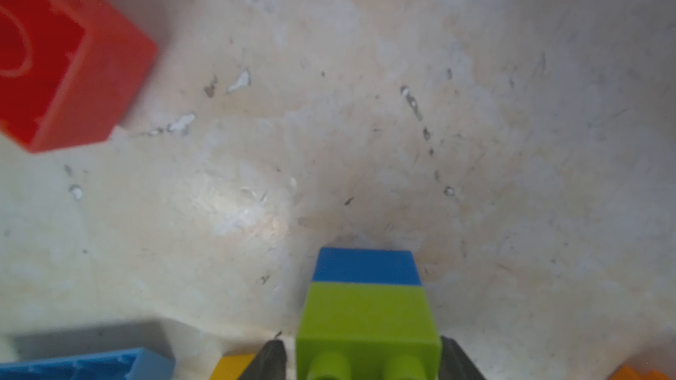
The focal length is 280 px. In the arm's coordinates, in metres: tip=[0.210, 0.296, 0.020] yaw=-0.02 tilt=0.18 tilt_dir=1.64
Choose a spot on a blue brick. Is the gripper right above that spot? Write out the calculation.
Blue brick: at (344, 266)
Spot straight below the gripper: (364, 326)
Offset right in the image ~ -0.007 m
Offset up in the image ~ 0.029 m
Image right, in the arm's axes = (cos(yaw), sin(yaw)) = (cos(-0.02), sin(-0.02)) = (1.000, -0.020)
Image up, in the arm's axes = (-sin(yaw), cos(yaw)) = (0.020, 1.000)
Move = offset right * image right + offset up * image up = -0.007 * (1.000, -0.020) + 0.029 * (0.020, 1.000) = (-0.006, 0.029) m
New position = tip + move = (0.210, 0.296) + (-0.006, 0.029) = (0.204, 0.325) m
Distance to move = sqrt((-0.006)**2 + 0.029**2) = 0.030 m
Lined up (within 0.02 m)? 0.030 >= 0.02, so no
